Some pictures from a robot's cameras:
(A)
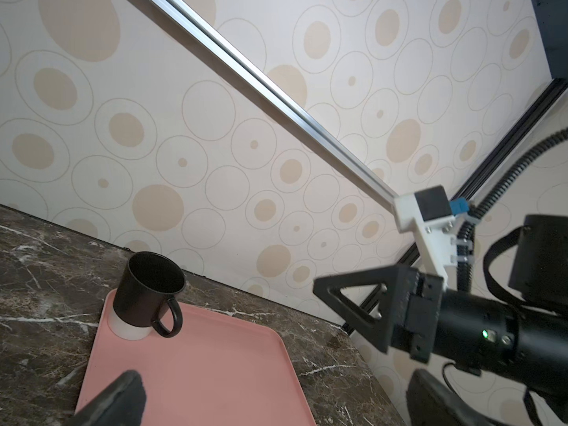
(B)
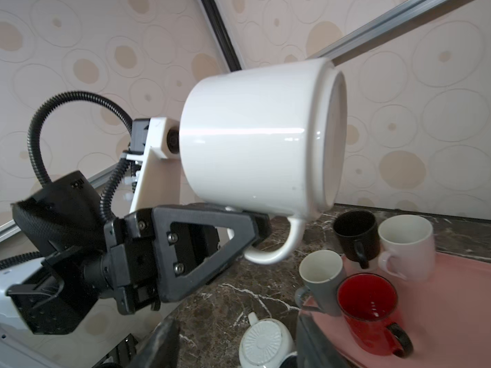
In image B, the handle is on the right.
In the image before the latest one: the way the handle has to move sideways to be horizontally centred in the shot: right.
